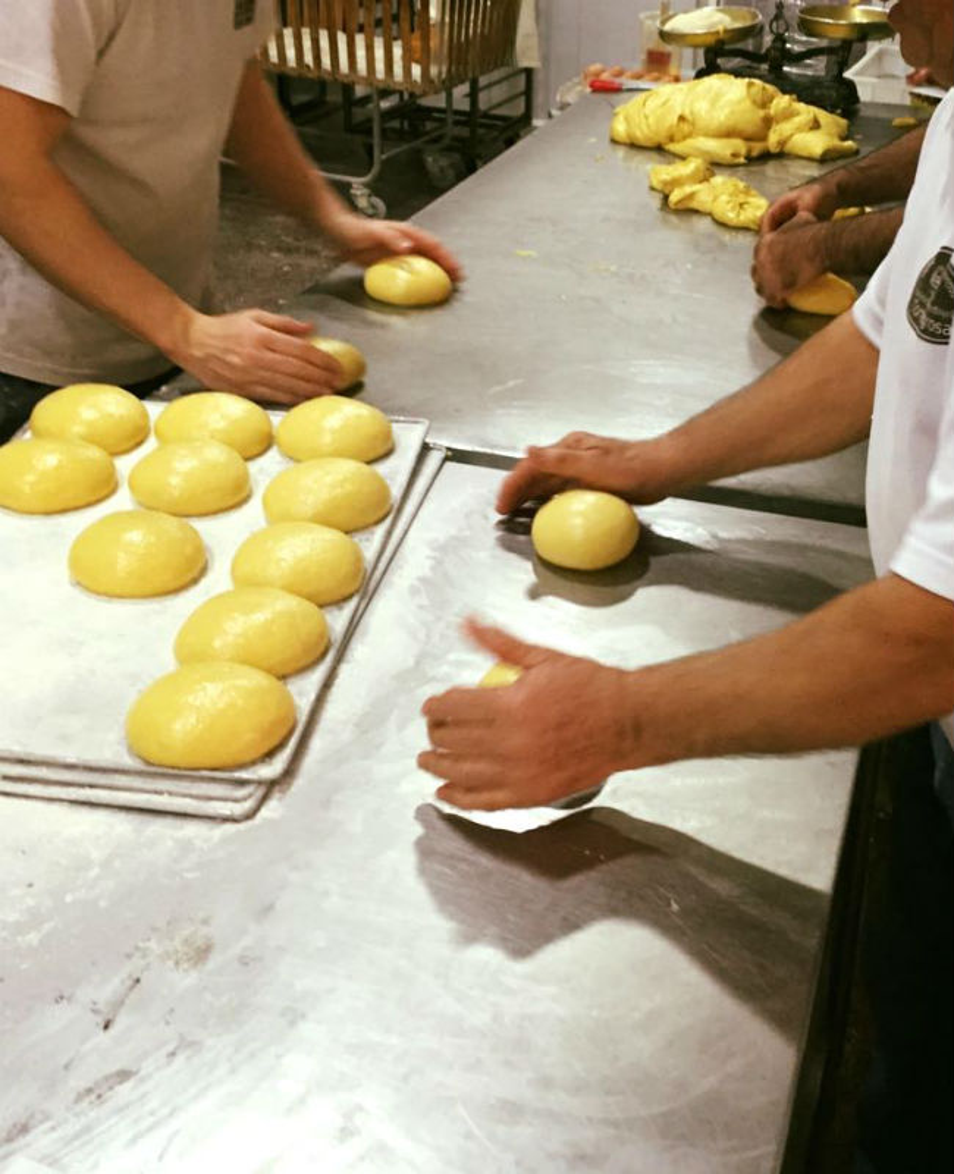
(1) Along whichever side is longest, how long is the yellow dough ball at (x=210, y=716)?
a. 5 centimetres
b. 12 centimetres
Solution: b
